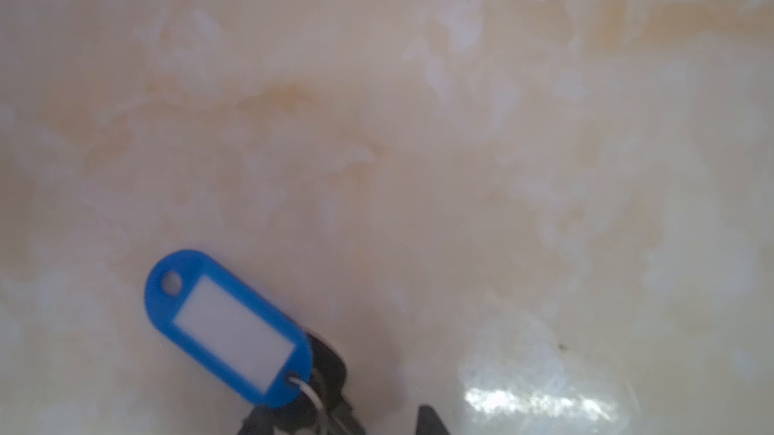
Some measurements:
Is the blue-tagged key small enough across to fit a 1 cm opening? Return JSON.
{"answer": false}

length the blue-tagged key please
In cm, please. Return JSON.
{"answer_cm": 4.4}

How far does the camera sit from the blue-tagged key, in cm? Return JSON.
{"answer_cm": 10.1}

